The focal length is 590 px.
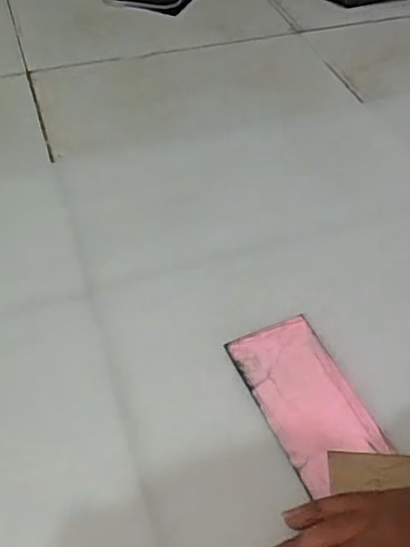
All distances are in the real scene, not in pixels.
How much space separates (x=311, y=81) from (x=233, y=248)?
0.33 m

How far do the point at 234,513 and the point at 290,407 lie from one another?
9.0 cm

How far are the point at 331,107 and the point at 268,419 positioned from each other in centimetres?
44.8

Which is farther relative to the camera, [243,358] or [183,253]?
[183,253]

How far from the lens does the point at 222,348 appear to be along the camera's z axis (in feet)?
1.64

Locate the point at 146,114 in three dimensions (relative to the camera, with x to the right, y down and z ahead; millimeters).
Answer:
(-70, -191, 705)

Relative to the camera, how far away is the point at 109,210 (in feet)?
1.92

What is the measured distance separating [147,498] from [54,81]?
53.3 cm

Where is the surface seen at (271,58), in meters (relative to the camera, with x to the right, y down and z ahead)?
(0.093, -0.301, 0.817)

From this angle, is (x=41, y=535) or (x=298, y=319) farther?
(x=298, y=319)

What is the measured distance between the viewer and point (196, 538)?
39.7 centimetres

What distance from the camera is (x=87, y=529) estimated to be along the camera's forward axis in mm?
403

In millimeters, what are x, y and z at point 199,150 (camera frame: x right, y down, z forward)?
(-6, -136, 654)

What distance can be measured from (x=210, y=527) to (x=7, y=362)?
216 millimetres

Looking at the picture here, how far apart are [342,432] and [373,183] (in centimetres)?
31.0

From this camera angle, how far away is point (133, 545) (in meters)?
0.40

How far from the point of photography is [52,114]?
692 millimetres

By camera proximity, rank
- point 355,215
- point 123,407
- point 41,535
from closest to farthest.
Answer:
point 41,535 → point 123,407 → point 355,215

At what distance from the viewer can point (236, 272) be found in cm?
55.4

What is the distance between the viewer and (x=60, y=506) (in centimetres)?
41.2

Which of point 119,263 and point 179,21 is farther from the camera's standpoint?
point 179,21

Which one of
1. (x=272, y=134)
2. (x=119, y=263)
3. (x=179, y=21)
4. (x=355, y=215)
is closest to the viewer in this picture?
(x=119, y=263)

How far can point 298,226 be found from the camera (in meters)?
0.60
